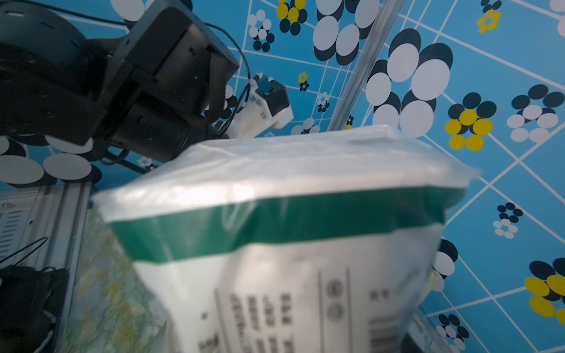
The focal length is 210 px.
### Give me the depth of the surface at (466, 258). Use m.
0.483 m

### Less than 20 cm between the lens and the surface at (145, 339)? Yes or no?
no

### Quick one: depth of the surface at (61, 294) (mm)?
411 mm

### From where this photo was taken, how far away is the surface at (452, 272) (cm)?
51.3 cm

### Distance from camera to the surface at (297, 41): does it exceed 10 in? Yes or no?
yes

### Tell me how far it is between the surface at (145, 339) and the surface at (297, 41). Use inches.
26.5 in

